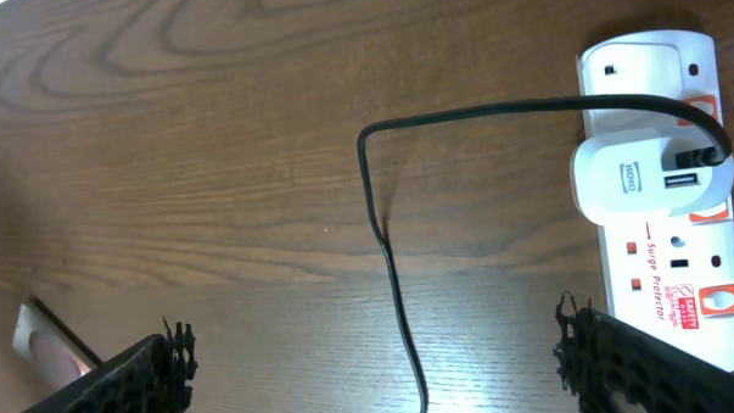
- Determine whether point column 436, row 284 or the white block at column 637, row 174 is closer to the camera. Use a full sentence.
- Comparing point column 436, row 284 with the white block at column 637, row 174, the nearer to the camera is the white block at column 637, row 174.
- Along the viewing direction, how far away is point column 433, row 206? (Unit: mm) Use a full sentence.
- Point column 433, row 206 appears at a camera distance of 304 mm.
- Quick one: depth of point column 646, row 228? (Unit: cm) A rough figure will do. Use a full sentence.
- Point column 646, row 228 is at a depth of 24 cm.
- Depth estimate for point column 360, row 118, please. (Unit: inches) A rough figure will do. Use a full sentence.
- The range from the camera to point column 360, row 118 is 13 in.
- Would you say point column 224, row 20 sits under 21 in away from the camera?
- yes
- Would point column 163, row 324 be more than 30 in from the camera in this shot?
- no
